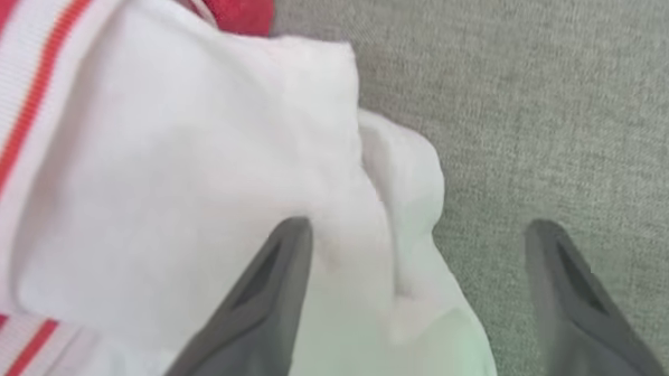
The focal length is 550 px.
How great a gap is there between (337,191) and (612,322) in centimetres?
5.7

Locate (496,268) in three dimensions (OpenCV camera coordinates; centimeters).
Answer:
(4.3, 2.1, 14.6)

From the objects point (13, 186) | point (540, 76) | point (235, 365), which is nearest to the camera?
point (235, 365)

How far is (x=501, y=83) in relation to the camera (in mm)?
153

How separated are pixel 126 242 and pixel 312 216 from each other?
3.6 centimetres

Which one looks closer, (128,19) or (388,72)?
(128,19)

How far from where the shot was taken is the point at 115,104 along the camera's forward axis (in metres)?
0.111

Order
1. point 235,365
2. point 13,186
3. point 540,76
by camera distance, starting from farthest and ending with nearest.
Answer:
point 540,76, point 13,186, point 235,365

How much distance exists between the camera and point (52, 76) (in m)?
0.108

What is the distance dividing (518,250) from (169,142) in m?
0.091

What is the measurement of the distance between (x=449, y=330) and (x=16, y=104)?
9.7 centimetres

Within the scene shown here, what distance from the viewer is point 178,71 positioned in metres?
0.111

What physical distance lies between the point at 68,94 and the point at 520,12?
0.390ft

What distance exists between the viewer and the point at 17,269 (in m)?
0.114

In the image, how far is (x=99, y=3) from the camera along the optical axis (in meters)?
0.109

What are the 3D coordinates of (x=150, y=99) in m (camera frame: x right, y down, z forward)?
(-0.035, -0.017, 0.112)

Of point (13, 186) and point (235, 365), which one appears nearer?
point (235, 365)

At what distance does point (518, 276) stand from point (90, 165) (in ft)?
0.342

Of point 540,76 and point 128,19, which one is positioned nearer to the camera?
point 128,19

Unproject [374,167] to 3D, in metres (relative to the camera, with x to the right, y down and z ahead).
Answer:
(0.009, -0.005, 0.127)

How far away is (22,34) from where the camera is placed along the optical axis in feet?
0.354

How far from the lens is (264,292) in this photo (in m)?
0.091

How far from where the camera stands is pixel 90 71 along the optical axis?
0.362 feet
